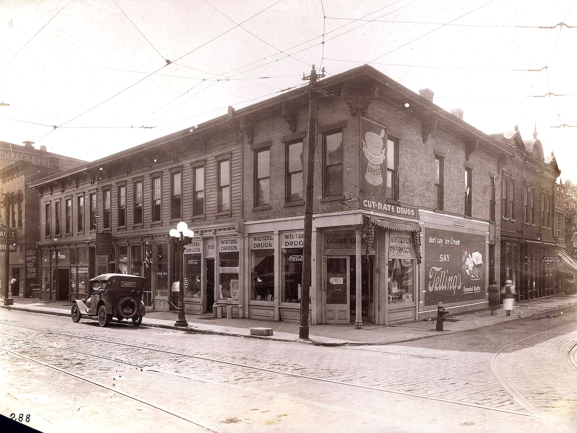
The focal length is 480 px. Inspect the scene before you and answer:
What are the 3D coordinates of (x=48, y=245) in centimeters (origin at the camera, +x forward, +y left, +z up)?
(3228, 1626, -195)

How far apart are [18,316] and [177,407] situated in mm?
20602

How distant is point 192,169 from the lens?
73.3 feet

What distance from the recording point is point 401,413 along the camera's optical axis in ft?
20.0

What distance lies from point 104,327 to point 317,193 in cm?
947

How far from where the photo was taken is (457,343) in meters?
13.2

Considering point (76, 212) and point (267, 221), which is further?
point (76, 212)

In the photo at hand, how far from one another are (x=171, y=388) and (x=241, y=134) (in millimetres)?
13634

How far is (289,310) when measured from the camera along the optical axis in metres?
17.8

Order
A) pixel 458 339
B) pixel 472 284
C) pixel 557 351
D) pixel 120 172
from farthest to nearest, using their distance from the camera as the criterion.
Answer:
pixel 120 172
pixel 472 284
pixel 458 339
pixel 557 351

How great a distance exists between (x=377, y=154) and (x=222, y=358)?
9.28 metres

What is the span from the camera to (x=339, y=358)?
10563 millimetres

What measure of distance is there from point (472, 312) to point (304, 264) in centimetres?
1137

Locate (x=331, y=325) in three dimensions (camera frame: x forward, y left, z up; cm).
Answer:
(1630, -148, -373)

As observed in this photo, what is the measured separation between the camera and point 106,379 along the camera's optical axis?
27.2 feet

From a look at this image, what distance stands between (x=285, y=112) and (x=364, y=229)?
211 inches

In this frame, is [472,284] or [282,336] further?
[472,284]

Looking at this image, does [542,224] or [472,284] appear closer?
[472,284]

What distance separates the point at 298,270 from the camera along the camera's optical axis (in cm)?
1764

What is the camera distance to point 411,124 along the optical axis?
18.5 m

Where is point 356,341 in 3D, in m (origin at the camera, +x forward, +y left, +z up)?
(13.17, -1.89, -3.46)

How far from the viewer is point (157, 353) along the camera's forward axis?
11.3 meters

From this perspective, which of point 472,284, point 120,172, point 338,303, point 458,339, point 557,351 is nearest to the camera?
point 557,351
